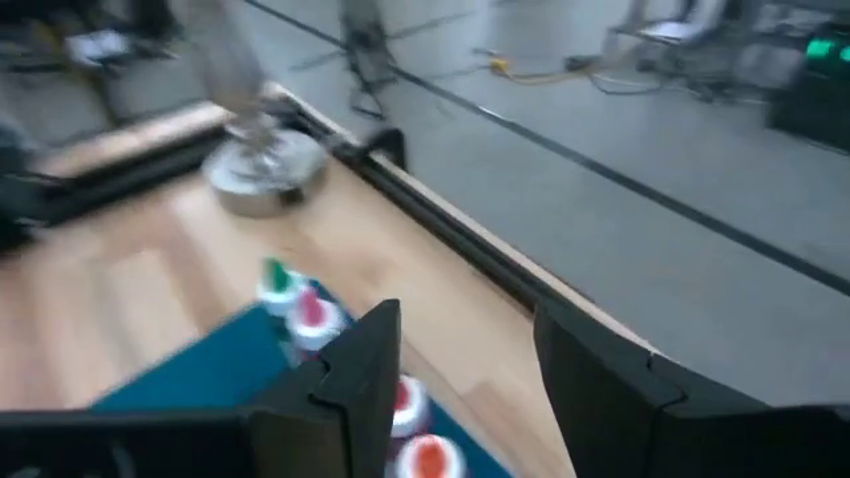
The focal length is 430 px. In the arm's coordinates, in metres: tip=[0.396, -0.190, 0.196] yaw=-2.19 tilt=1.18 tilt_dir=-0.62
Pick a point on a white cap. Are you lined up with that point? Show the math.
White cap: pixel (432, 458)
Spot straight below the gripper: (453, 468)
Offset right in the picture ~ -0.009 m
Offset up in the picture ~ 0.004 m
Picture right, in the arm's axes = (cos(yaw), sin(yaw)) = (cos(-2.19), sin(-2.19)) = (-0.580, -0.814)
Picture up, in the arm's axes = (-sin(yaw), cos(yaw)) = (0.814, -0.580)
Move = offset right * picture right + offset up * picture up = -0.009 * (-0.580, -0.814) + 0.004 * (0.814, -0.580) = (0.008, 0.005) m
New position = tip + move = (0.396, -0.190) + (0.008, 0.005) = (0.404, -0.185) m
Length of the move = sqrt(0.008**2 + 0.005**2) = 0.009 m
Lined up (within 0.02 m)? 0.009 < 0.02, so yes
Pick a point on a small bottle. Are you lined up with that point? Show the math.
Small bottle: pixel (314, 319)
Spot straight below the gripper: (453, 468)
Offset right in the picture ~ -0.075 m
Offset up in the picture ~ 0.079 m
Picture right, in the arm's axes = (cos(yaw), sin(yaw)) = (cos(-2.19), sin(-2.19)) = (-0.580, -0.814)
Picture up, in the arm's axes = (-sin(yaw), cos(yaw)) = (0.814, -0.580)
Move = offset right * picture right + offset up * picture up = -0.075 * (-0.580, -0.814) + 0.079 * (0.814, -0.580) = (0.108, 0.015) m
New position = tip + move = (0.396, -0.190) + (0.108, 0.015) = (0.504, -0.175) m
Length of the move = sqrt(0.108**2 + 0.015**2) = 0.109 m
Lined up (within 0.02 m)? 0.109 >= 0.02, so no
